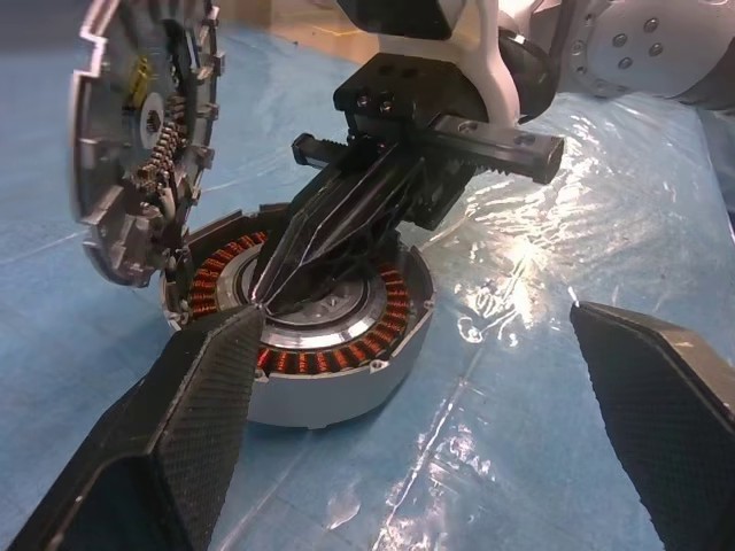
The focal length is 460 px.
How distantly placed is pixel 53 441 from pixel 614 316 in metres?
0.148

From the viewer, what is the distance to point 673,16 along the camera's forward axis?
0.187 metres

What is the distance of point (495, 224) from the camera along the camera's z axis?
0.281 m

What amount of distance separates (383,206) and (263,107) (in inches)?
10.71

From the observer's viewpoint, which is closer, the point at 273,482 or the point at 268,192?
the point at 273,482

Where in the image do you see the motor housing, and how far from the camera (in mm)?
(311, 333), 142 mm

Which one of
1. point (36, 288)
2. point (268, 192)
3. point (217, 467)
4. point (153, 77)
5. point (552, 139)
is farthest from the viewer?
point (268, 192)

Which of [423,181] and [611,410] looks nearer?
[611,410]

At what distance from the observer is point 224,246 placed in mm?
171

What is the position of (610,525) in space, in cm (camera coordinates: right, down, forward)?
(7.5, 7.7, 13.8)

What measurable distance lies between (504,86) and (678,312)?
17.1cm

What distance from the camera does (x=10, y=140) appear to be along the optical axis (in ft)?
0.865

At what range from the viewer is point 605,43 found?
0.661 feet

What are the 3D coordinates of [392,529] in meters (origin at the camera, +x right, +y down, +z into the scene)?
(0.006, 0.070, 0.125)

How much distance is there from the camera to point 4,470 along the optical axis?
119mm

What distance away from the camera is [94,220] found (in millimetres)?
91

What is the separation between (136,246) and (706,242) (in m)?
0.365

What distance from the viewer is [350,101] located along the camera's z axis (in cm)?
16.0
